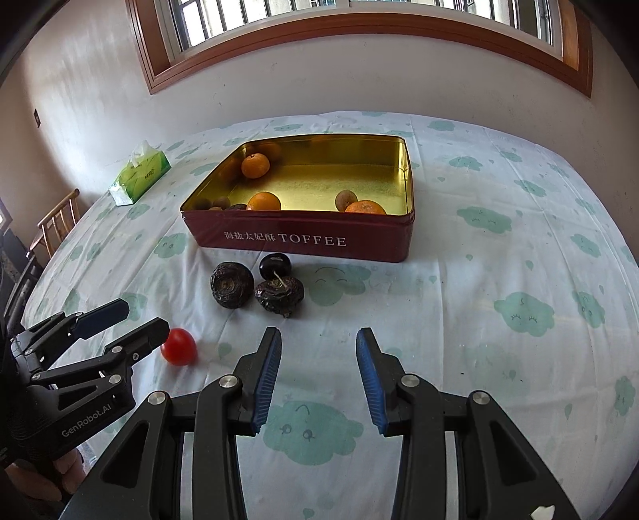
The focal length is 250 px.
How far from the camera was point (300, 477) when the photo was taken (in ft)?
0.377

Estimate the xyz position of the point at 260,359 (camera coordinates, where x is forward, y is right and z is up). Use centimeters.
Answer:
(9.2, -2.3, -3.5)

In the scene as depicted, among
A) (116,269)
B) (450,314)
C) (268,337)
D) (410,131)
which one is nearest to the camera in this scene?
(268,337)

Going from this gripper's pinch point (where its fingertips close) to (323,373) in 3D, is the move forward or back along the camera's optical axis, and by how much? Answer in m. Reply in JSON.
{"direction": "forward", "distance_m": 0.030}

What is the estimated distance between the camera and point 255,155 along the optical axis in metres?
0.322

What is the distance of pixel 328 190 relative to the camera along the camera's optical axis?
29.3 cm

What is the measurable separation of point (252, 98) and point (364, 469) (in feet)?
2.863

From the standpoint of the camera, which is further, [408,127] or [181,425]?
[408,127]

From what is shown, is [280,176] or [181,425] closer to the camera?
[181,425]

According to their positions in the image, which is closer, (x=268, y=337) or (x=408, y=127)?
(x=268, y=337)

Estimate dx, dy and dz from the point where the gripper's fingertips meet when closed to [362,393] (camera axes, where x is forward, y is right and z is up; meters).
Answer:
(0.018, 0.027, -0.043)

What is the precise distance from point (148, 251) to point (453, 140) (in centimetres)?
54.5

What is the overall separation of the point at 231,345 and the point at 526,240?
0.321m

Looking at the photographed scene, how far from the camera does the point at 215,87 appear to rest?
0.601m

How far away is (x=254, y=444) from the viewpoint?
13.1cm

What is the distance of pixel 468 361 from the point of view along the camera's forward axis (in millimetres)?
146

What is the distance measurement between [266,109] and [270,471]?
0.838 meters

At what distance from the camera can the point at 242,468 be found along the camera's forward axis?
12.0 centimetres

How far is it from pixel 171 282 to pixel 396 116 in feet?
1.755

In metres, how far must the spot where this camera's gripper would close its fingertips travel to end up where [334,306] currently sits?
0.065

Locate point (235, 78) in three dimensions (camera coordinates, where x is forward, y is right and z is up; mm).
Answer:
(569, -266, 614)

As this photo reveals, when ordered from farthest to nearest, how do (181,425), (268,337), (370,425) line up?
(370,425) > (268,337) > (181,425)

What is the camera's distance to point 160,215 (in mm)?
330

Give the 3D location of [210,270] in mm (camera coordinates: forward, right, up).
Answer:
(234, -110, 2)

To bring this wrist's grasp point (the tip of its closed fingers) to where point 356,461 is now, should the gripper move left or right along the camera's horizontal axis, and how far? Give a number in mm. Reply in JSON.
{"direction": "right", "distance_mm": 22}

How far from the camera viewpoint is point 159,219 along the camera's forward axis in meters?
0.323

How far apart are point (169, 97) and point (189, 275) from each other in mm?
897
